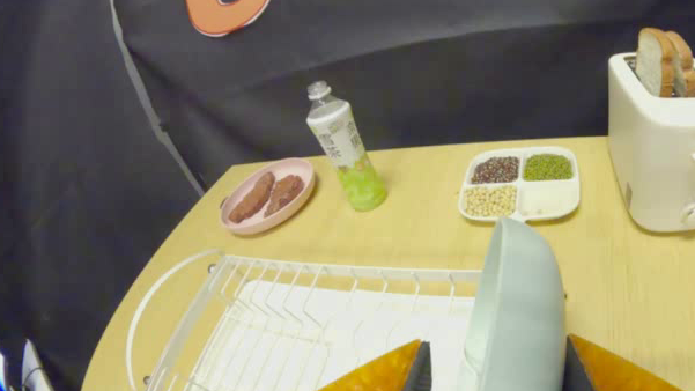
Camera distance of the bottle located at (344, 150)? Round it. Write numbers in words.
Twenty inches

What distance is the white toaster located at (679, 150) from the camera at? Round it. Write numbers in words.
Nine inches

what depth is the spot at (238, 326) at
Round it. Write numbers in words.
Eighteen inches

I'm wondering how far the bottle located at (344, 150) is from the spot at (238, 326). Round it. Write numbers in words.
Twelve inches

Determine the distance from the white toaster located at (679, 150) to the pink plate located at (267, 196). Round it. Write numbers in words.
Twenty-six inches

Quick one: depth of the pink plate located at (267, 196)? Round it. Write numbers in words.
Twenty-nine inches

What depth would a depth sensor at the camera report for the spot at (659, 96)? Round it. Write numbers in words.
Eleven inches

